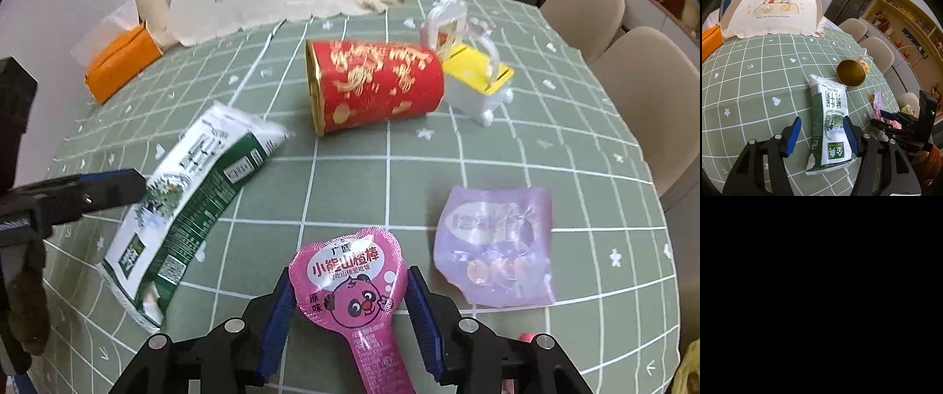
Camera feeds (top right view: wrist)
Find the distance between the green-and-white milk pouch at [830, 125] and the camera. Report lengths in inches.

5.3

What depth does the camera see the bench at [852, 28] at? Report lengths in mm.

931

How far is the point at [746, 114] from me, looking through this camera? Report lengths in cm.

11.2

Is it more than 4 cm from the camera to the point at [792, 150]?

Yes.

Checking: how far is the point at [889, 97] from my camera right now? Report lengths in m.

0.343

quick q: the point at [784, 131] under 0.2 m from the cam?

Yes.

